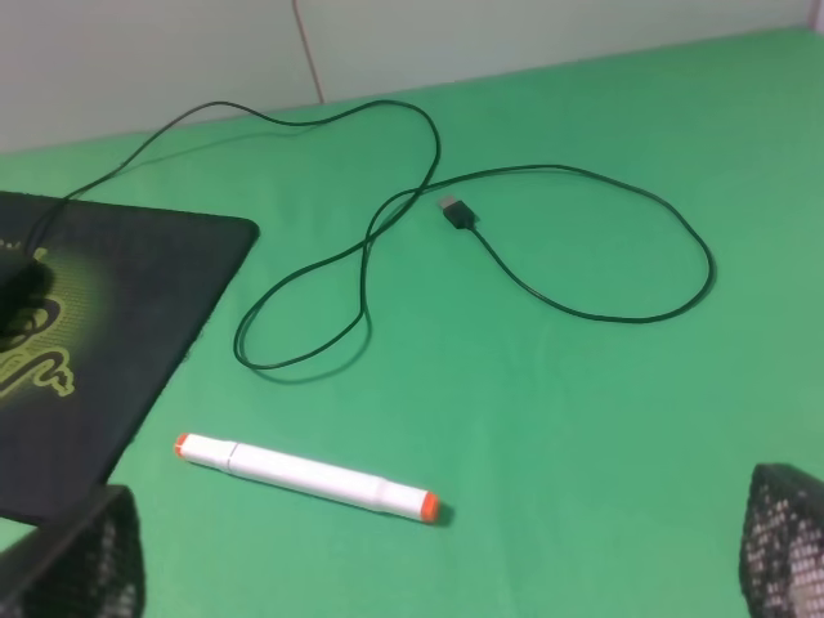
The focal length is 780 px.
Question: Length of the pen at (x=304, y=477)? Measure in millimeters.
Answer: 155

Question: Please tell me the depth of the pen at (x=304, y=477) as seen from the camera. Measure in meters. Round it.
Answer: 0.41

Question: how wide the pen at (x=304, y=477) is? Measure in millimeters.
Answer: 18

